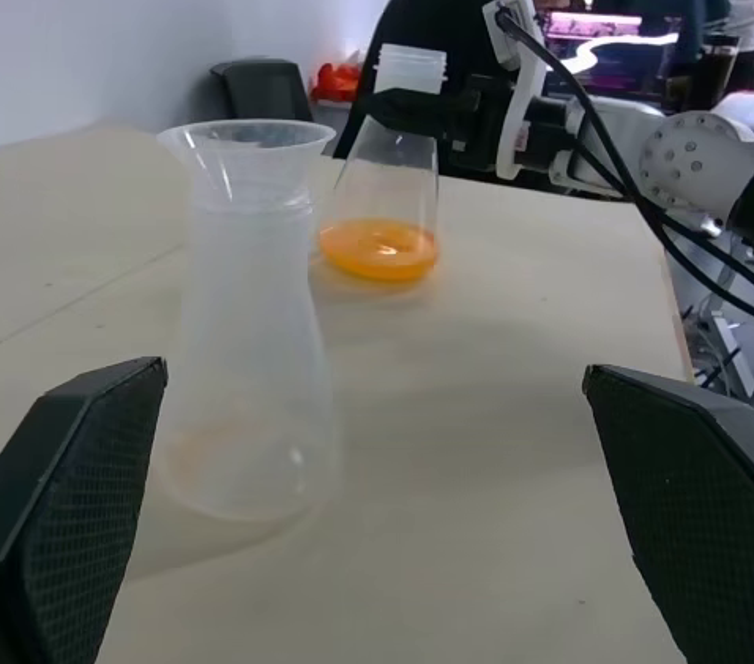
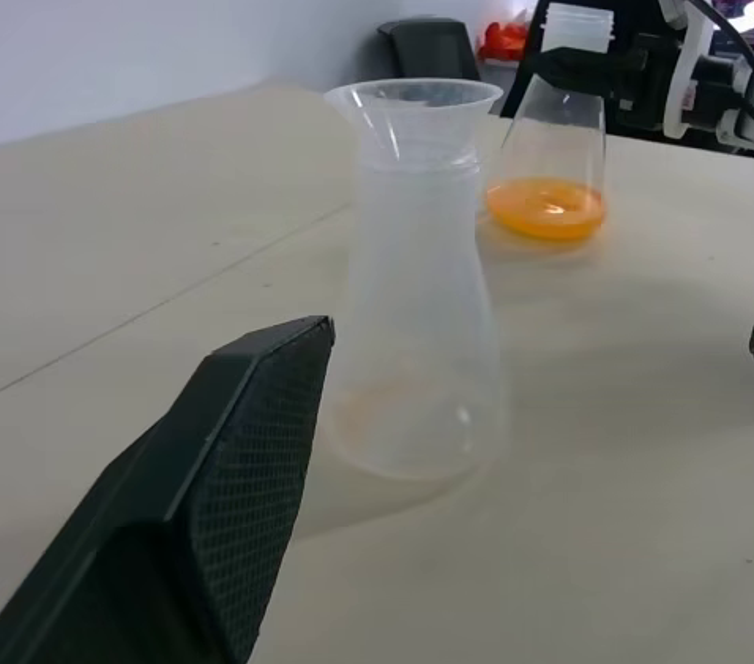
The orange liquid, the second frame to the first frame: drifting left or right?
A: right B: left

B

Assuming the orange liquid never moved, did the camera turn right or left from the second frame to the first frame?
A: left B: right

B

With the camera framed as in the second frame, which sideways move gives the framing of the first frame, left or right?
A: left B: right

B

